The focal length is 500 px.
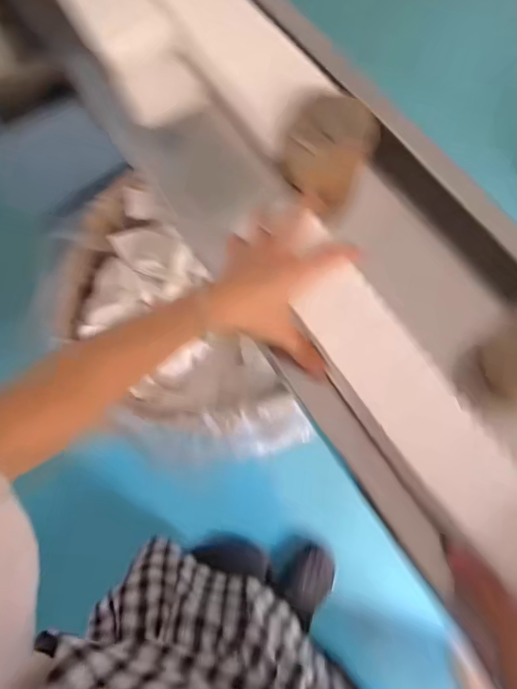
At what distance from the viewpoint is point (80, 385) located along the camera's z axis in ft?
1.228

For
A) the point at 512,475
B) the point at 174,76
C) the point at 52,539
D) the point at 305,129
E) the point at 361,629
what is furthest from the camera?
the point at 361,629

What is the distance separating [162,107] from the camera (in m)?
0.656

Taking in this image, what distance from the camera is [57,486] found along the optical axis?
117.2 centimetres

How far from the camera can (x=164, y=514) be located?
1.262 m

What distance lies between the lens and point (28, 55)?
34.51 inches

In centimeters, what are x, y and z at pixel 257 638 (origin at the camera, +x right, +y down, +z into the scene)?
(-0.3, 24.8, 48.7)

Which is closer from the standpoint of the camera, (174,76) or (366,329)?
(366,329)

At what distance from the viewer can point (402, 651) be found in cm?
123.2

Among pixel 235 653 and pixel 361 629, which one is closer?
pixel 235 653

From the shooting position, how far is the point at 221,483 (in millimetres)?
1269

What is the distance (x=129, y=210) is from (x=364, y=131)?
0.684 m

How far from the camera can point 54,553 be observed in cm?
118.1

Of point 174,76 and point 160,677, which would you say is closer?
point 160,677

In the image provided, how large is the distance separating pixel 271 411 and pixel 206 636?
480mm

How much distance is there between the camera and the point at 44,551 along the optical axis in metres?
1.172

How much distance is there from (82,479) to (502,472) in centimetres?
98.4

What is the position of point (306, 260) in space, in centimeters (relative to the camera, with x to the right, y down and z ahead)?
(4.6, -8.5, 48.1)

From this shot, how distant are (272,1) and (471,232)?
41.9 centimetres

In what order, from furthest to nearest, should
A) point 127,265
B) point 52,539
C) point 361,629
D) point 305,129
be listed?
point 361,629 → point 52,539 → point 127,265 → point 305,129

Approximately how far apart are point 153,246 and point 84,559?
0.721 m

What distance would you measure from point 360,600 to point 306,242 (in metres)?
1.091

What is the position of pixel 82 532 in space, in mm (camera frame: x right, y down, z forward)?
(-402, 411, 1208)
